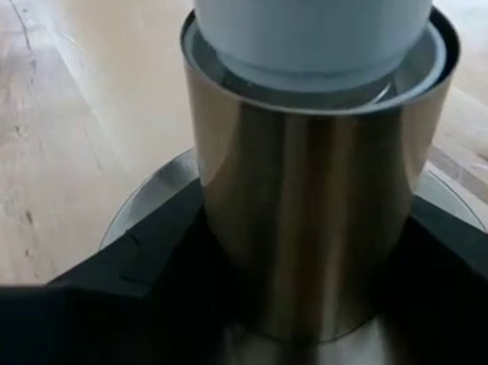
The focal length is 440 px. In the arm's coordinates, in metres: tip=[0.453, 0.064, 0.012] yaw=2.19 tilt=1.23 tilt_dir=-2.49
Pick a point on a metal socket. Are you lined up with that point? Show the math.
Metal socket: pixel (307, 189)
Where the gripper would land, going straight down: (306, 255)
Error right in the picture: about 0.000 m
Error up in the picture: about -0.029 m, ignoring height (the point only appears above the landing spot because of the viewpoint)
Picture right, in the arm's axes = (cos(yaw), sin(yaw)) = (cos(2.19), sin(2.19)) = (-0.580, 0.814)
Picture up, in the arm's axes = (-sin(yaw), cos(yaw)) = (-0.814, -0.580)
Move = error right * picture right + error up * picture up = 0.000 * (-0.580, 0.814) + (-0.029) * (-0.814, -0.580) = (0.024, 0.017) m
Goal = tip + move = (0.453, 0.064) + (0.024, 0.017) = (0.477, 0.081) m
Length of the move = sqrt(0.024^2 + 0.017^2) = 0.029 m
Lined up (within 0.02 m)? 0.029 >= 0.02, so no
